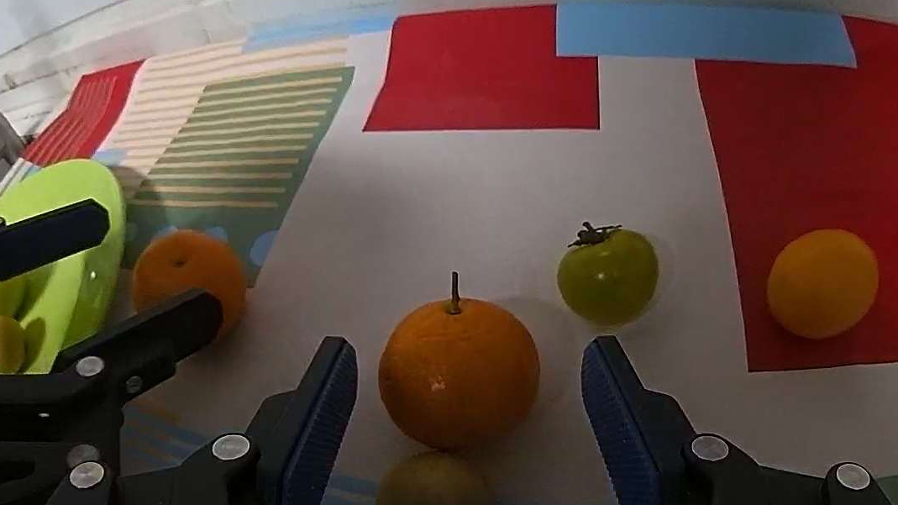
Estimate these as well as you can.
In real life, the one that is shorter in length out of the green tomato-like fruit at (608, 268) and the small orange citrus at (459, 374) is the green tomato-like fruit.
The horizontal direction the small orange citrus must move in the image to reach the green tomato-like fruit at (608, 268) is right.
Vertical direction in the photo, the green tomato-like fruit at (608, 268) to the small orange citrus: down.
